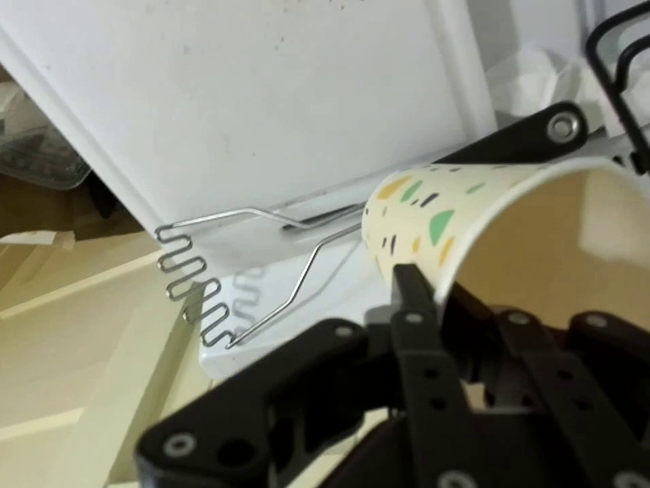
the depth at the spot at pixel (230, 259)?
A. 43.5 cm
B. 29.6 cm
A.
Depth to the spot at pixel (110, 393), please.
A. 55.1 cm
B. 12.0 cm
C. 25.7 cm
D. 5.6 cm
A.
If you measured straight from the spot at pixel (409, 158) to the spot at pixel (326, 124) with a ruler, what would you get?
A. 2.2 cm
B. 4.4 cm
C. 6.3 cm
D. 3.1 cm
C.
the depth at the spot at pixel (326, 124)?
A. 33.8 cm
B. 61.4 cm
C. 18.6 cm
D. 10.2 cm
A.
